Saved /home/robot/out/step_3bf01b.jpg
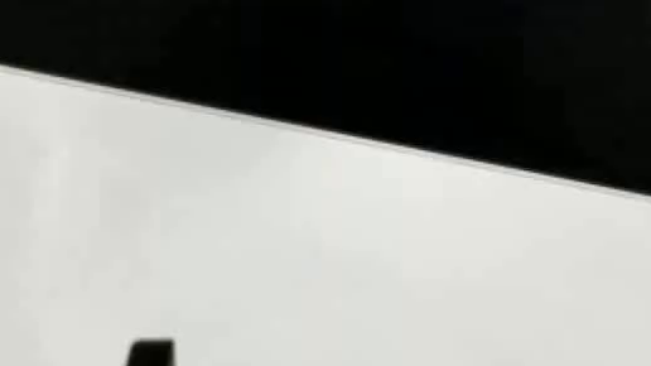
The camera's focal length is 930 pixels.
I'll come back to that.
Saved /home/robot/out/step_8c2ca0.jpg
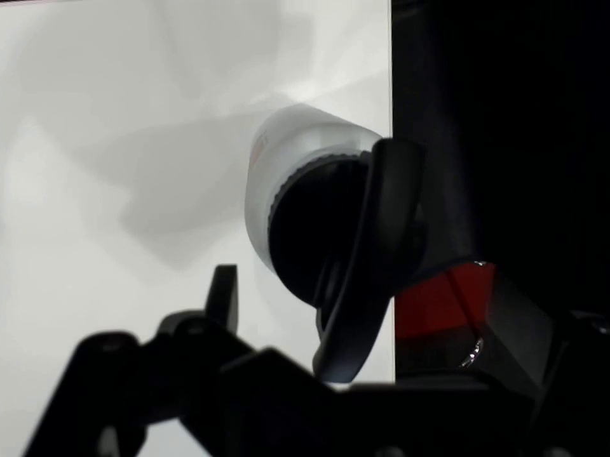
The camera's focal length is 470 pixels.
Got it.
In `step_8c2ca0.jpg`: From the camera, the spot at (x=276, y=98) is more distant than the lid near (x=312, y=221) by 221 mm.
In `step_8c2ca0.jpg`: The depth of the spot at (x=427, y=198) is 723 mm.
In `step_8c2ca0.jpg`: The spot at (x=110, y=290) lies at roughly 455 mm from the camera.
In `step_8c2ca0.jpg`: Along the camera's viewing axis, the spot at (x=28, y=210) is 422 mm out.
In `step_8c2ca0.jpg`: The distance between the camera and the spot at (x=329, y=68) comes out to 415 mm.
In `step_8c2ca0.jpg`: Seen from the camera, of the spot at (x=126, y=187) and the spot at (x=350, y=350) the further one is the spot at (x=126, y=187).
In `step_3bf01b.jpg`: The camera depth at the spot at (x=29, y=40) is 1246 mm.
